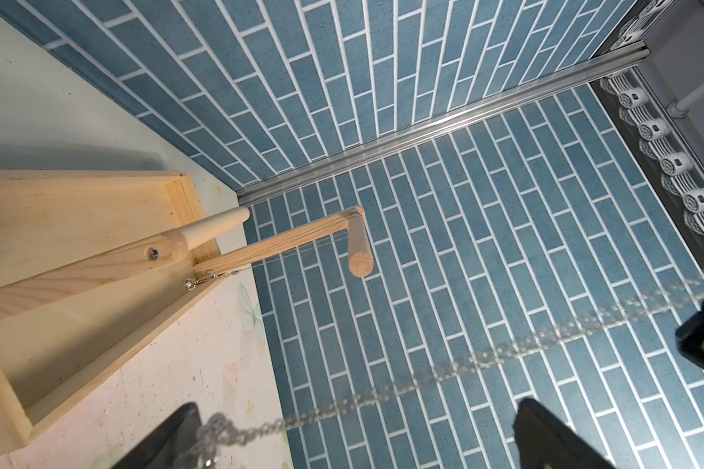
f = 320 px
> Were both items moved onto the same ray from the camera without changing their distances, which would be the occluded one, the stand post seen at (277, 242) or the bar seen at (360, 244)?
the stand post
> A robot must reject the incorrect claim about distance to the camera. Which does it reject: the bar seen at (360, 244) is nearer or the stand post seen at (277, 242) is nearer?
the stand post is nearer
